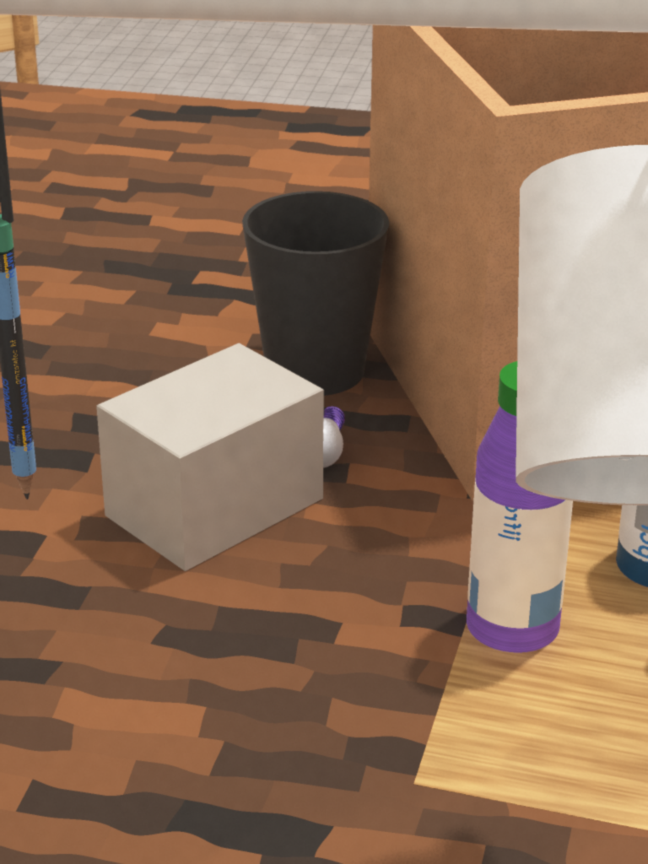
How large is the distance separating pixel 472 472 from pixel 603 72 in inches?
10.85

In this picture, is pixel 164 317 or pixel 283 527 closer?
pixel 283 527

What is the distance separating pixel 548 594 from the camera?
797 mm

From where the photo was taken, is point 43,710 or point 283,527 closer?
point 43,710

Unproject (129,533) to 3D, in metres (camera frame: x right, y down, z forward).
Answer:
(-0.102, 0.053, 0.892)

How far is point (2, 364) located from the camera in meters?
0.614

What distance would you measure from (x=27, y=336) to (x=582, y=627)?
0.426 metres

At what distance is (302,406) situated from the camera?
876 millimetres

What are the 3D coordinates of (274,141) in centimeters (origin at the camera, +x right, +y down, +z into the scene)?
(-3.9, -22.9, 134.0)

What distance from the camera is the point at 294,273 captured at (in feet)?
3.142

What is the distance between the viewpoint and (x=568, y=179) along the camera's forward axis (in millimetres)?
567

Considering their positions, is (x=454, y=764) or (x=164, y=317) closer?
(x=454, y=764)

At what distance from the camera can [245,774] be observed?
2.430 ft

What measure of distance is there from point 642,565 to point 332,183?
515 millimetres

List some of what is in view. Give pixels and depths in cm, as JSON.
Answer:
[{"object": "mug", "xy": [584, 328], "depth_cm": 55.1}, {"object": "bottle", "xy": [514, 542], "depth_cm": 77.7}]

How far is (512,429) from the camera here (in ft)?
2.483

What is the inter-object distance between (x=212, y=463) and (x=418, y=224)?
19.7cm

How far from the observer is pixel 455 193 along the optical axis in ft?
2.872
